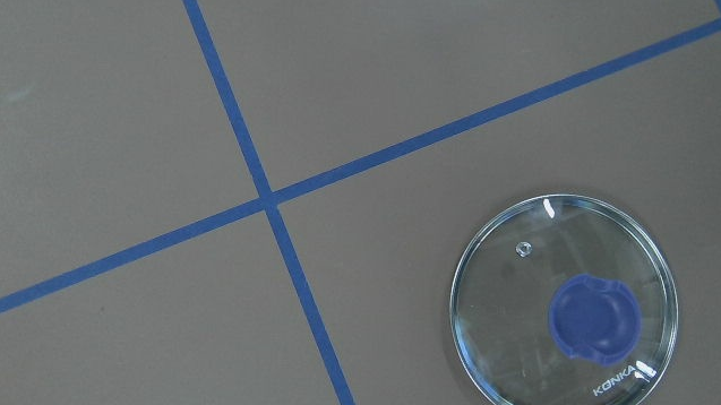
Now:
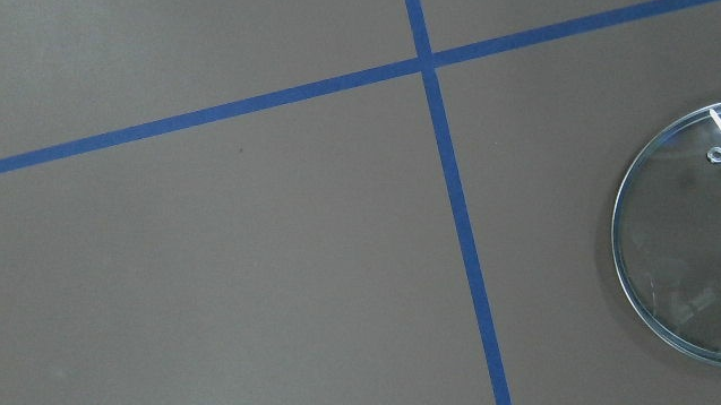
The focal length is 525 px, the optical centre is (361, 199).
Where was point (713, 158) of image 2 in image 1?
[522, 252]
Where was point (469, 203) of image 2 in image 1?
[325, 321]
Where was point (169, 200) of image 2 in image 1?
[37, 369]
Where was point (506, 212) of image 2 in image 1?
[360, 324]
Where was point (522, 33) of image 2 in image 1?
[348, 164]
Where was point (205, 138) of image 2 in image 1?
[67, 302]
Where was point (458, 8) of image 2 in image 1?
[289, 150]
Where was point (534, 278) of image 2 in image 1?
[394, 380]
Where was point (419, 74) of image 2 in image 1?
[263, 212]
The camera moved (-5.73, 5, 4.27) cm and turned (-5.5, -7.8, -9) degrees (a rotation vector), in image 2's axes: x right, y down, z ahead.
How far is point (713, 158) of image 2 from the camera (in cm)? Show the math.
Same point in image 1: (522, 252)
Lens distortion: small
Corrected for the turn = (522, 252) rotated by (5.5, 7.8, 9) degrees = (595, 234)
Shift in x = 595 - 713 = -118 px
Pixels from centre = 595 - 361 = 234 px
Depth = (focal length * move right - pixels from centre * move ahead) / shift = (525 * (-5.73) - 234 * 4.27) / (-118) = (-3008.25 - 999.18) / (-118) = -4007.43 / (-118) = 34.0 cm
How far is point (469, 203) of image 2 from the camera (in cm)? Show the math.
Same point in image 1: (325, 321)
Lens distortion: small
Corrected for the turn = (325, 321) rotated by (5.5, 7.8, 9) degrees = (382, 267)
Shift in x = 382 - 469 = -87 px
Pixels from centre = 382 - 361 = 21 px
Depth = (focal length * move right - pixels from centre * move ahead) / shift = (525 * (-5.73) - 21 * 4.27) / (-87) = (-3008.25 - 89.67) / (-87) = -3097.92 / (-87) = 35.6 cm
